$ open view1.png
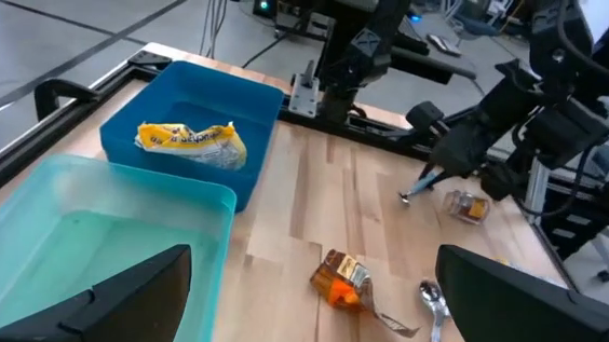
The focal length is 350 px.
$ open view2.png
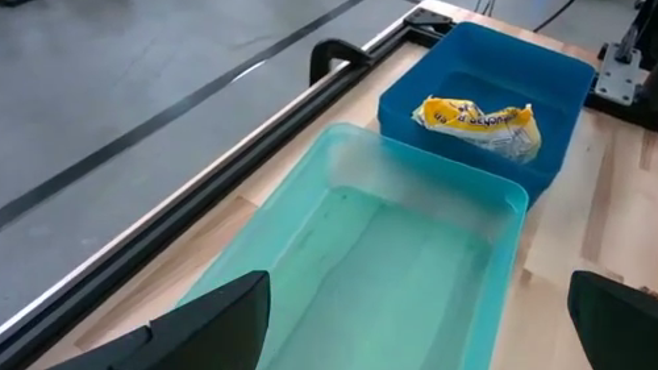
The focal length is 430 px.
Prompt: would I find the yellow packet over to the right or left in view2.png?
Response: Right.

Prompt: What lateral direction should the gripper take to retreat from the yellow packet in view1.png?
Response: Right.

